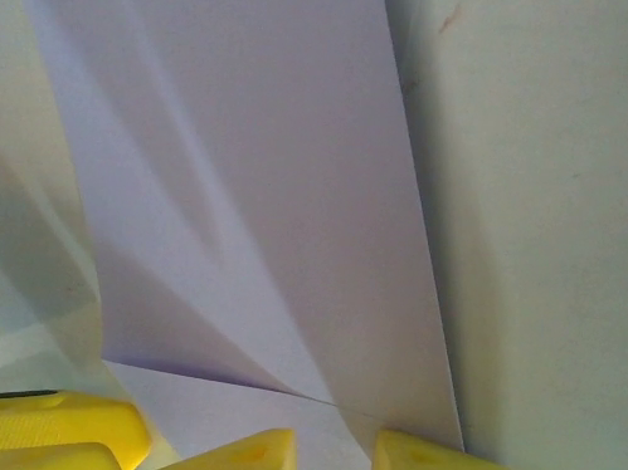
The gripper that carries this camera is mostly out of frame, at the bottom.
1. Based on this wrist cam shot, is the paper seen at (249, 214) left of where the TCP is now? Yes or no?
yes
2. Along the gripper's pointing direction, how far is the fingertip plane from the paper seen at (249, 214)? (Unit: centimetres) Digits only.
2.0
